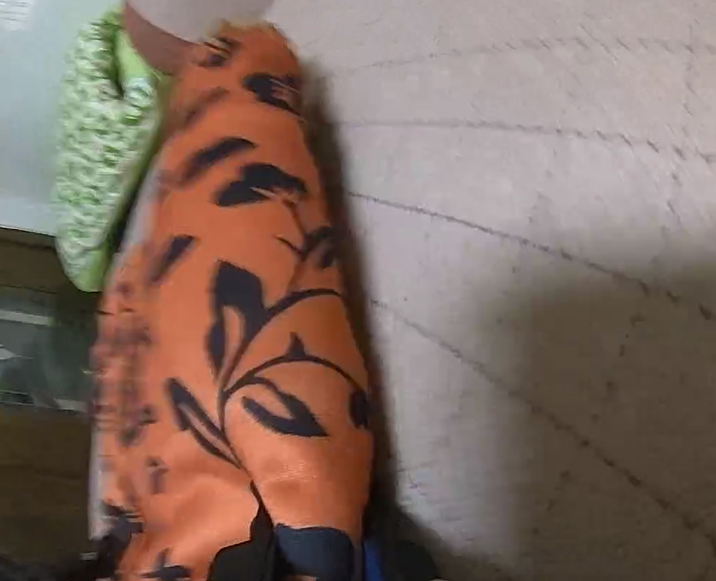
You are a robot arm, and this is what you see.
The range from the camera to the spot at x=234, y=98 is 16.7 centimeters.
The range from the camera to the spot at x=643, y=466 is 7.0 centimeters.
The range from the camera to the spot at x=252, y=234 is 13.2 centimeters.
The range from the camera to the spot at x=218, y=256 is 12.8 centimeters.
